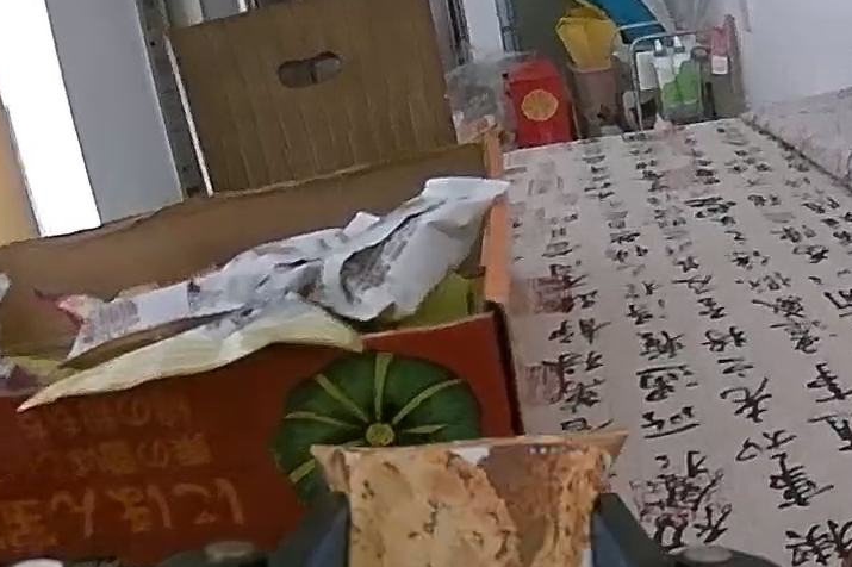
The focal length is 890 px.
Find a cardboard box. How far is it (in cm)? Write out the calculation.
Position in the image: (324, 81)
Edges: (190, 112), (440, 56)
Apparent span = √((440 - 190)² + (112 - 56)²) = 256 px
True span ≈ 37.6 cm
Distance = focal length × true span / apparent span = 890 × 37.6 / 256 = 130.7 cm
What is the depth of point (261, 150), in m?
1.254
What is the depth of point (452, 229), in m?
0.312
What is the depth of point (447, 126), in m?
1.295
